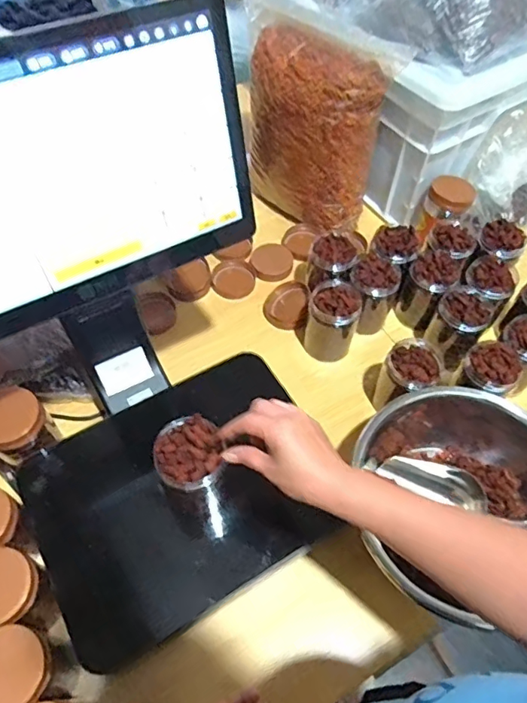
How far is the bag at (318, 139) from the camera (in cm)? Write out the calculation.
Endpoints: (315, 31), (317, 229)
Actual size ≈ 36.0 cm
Apparent size = √((317 - 315)² + (229 - 31)²) = 198 px
Focal length ≈ 510 px
Depth = focal length × actual size / apparent size = 510 × 36.0 / 198 = 92.7 cm
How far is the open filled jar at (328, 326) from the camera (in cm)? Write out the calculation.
Endpoints: (340, 281), (321, 362)
Actual size ≈ 13.6 cm
Apparent size = √((340 - 321)² + (362 - 281)²) = 83 px
Depth = focal length × actual size / apparent size = 510 × 13.6 / 83 = 83.6 cm
